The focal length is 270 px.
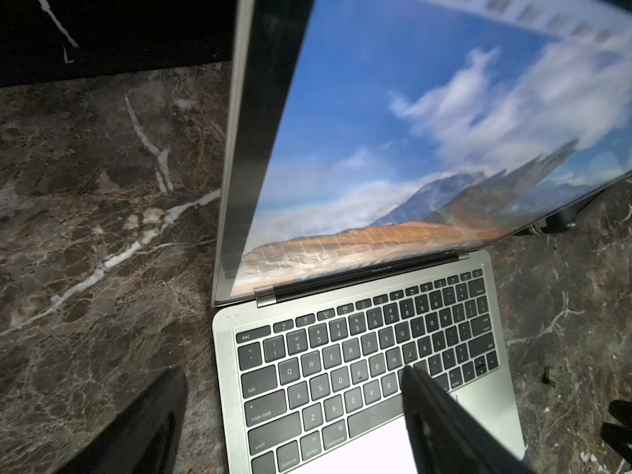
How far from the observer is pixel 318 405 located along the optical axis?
0.21m

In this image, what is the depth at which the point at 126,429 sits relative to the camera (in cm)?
6.2

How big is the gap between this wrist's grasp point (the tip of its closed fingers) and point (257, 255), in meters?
0.06

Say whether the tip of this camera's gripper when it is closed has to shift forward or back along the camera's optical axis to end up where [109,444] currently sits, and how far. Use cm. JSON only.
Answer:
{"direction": "back", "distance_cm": 4.0}

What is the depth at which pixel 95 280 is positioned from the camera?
0.526 ft

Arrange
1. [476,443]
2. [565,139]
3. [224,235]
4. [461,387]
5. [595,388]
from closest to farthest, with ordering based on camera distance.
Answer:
[476,443], [224,235], [565,139], [461,387], [595,388]

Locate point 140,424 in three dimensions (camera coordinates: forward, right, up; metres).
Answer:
(0.065, -0.045, -0.045)

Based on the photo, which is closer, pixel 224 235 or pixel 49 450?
pixel 224 235

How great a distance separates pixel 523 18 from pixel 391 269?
21.3 cm

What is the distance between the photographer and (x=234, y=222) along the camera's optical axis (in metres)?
0.09

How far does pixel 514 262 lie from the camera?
35.4 cm

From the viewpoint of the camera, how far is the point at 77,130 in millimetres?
162

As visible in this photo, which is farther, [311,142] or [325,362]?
[325,362]

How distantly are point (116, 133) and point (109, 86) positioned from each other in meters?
0.03

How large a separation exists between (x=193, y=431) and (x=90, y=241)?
13.9 cm

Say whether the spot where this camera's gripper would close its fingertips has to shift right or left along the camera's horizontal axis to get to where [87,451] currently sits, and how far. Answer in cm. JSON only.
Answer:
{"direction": "left", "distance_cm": 3.9}

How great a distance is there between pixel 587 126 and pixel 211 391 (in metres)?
0.25

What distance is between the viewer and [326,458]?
0.22 m

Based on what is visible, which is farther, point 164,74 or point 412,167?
point 164,74

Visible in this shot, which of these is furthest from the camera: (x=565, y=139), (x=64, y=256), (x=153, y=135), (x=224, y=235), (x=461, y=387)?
(x=461, y=387)

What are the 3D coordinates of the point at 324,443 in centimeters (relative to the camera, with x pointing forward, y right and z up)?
(21.5, 0.5, -15.2)

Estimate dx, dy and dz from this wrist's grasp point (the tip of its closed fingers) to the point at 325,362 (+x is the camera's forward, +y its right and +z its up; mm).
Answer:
(124, 15, -47)

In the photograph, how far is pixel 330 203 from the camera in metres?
0.10

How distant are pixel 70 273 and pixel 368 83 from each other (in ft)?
0.65

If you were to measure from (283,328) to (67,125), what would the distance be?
0.20 metres

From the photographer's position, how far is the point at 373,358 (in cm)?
24.0

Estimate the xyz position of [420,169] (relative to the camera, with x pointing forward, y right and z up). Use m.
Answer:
(0.106, 0.039, 0.024)
